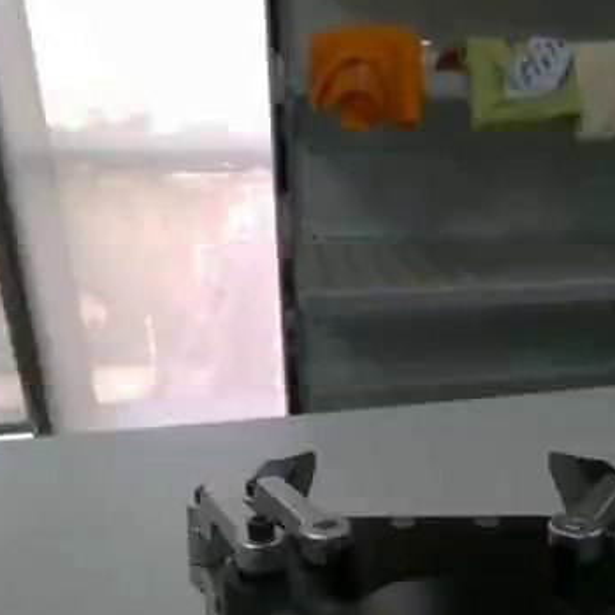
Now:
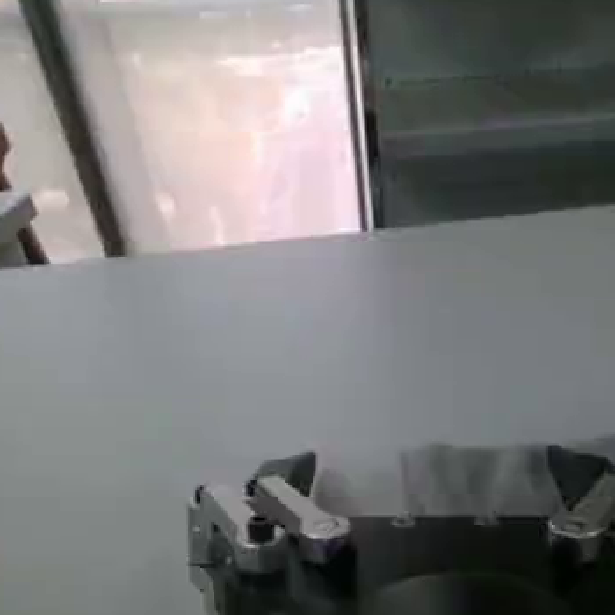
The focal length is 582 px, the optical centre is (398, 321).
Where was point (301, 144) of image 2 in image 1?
[233, 285]
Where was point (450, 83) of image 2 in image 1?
[374, 242]
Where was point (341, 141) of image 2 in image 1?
[273, 283]
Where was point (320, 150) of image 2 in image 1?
[252, 290]
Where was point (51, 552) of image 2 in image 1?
out of view
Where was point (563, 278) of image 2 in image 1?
[426, 479]
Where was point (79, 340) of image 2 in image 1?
out of view
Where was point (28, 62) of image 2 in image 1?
out of view
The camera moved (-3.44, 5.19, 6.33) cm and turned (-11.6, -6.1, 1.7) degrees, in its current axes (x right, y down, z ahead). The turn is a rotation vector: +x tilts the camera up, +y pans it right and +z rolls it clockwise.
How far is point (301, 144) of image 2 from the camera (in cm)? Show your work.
Match in image 1: (233, 285)
Lens distortion: small
Corrected for the turn = (233, 285) rotated by (11.6, 6.1, -1.7) degrees = (291, 170)
Parallax in y = 170 - 144 = 26 px
Pixels from centre = 170 - 321 = -151 px
Depth = (focal length · move down - pixels from centre · move ahead) / parallax = (582 · 5.19 - (-151) · 6.33) / 26 = (3020.58 - (-955.83)) / 26 = 3976.41 / 26 = 152.9 cm
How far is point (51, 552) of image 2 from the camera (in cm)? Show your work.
Match in image 1: out of view, so can't triangulate
Depth ≈ 20.1 cm
